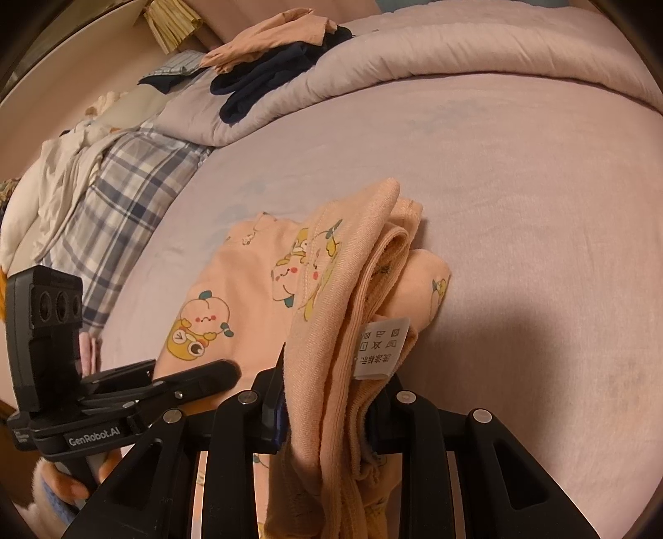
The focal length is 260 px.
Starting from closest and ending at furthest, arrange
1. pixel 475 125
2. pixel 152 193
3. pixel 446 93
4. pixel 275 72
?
pixel 475 125
pixel 446 93
pixel 275 72
pixel 152 193

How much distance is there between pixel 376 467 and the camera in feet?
0.25

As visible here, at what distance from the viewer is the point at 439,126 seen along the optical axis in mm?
160

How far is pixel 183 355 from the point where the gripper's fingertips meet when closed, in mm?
92

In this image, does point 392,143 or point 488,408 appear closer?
point 488,408

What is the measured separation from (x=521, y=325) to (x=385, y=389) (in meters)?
0.06

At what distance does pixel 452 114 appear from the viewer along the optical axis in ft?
0.53

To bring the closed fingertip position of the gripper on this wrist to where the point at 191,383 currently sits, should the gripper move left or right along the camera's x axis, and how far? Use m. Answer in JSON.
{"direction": "left", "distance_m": 0.076}

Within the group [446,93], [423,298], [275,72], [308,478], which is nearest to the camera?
[308,478]

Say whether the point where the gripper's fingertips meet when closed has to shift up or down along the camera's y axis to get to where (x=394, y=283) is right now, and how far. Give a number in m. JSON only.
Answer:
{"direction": "up", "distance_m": 0.037}

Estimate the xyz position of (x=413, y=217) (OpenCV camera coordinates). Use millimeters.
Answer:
(38, -31, 112)

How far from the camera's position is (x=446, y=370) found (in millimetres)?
85

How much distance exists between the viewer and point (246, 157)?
0.32m

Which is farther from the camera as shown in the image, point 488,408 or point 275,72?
point 275,72

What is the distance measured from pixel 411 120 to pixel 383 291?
0.18 metres

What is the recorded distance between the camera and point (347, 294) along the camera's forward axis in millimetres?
77

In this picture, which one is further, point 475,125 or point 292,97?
point 292,97

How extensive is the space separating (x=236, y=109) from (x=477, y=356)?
1.611 feet

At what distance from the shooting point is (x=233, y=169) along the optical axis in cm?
31.9

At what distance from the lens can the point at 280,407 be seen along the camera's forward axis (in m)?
0.08

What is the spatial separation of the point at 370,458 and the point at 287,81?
0.45 metres

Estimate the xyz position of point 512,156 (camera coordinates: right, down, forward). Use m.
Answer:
(0.112, -0.079, 0.115)

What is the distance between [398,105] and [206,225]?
24.9 cm

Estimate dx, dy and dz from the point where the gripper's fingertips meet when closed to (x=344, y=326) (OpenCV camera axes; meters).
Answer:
(0.003, -0.024, -0.052)

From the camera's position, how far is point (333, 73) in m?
0.26

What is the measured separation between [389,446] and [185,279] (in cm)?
23.9

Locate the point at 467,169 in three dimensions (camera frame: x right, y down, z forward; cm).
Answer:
(8.1, -6.9, 12.7)
